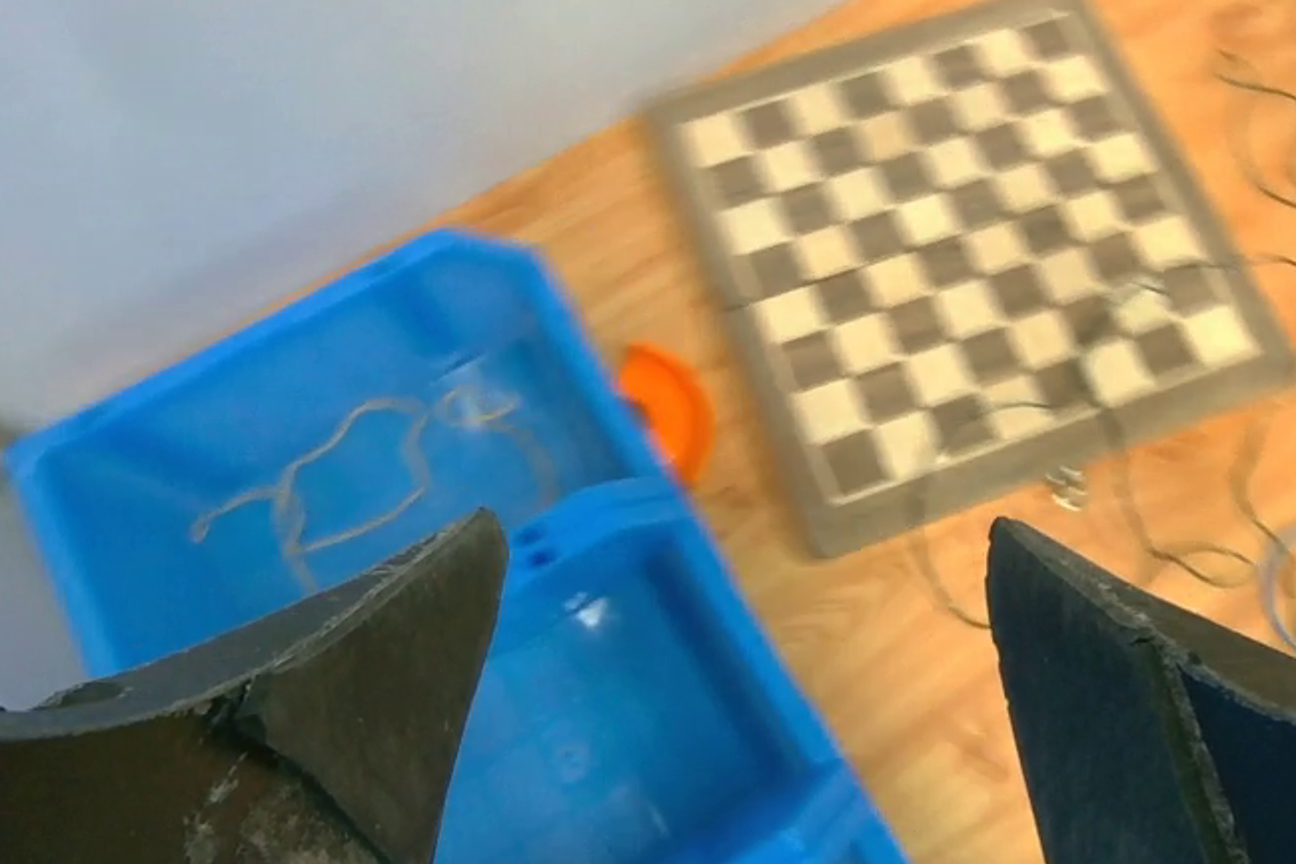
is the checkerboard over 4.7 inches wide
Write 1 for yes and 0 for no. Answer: 1
